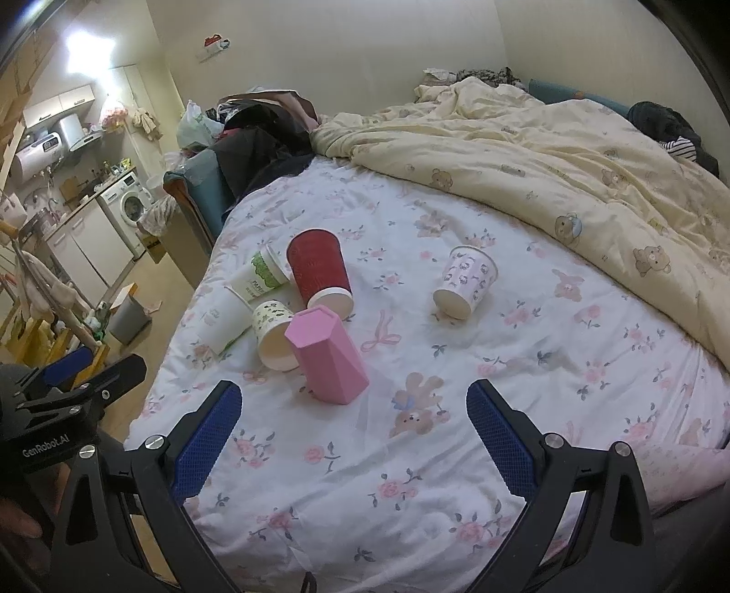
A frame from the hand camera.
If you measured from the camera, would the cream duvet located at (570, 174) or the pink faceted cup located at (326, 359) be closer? the pink faceted cup
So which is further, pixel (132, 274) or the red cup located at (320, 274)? pixel (132, 274)
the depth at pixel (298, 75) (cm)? 118.8 cm
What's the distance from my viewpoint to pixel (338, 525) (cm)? 18.2 cm
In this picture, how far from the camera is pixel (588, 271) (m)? 0.302 m
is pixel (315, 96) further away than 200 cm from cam no
